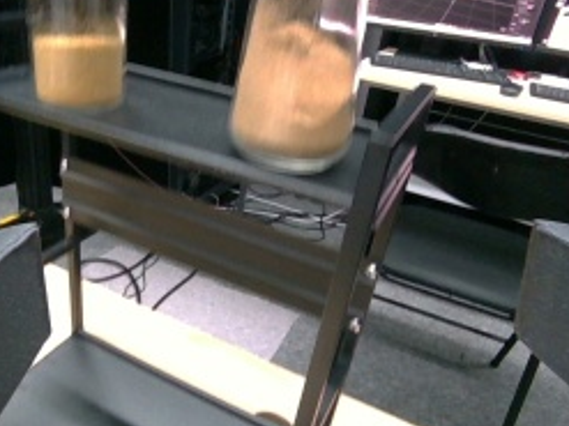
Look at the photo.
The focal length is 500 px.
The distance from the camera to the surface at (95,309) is 0.6 meters.
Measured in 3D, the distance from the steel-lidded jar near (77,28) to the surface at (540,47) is 2.1 meters.
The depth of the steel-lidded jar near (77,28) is 0.3 meters.
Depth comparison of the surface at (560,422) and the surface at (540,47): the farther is the surface at (540,47).
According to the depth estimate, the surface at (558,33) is 2.0 meters from the camera.
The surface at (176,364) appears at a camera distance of 0.5 meters.
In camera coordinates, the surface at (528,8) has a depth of 2.0 meters.
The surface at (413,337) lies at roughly 1.7 meters from the camera.
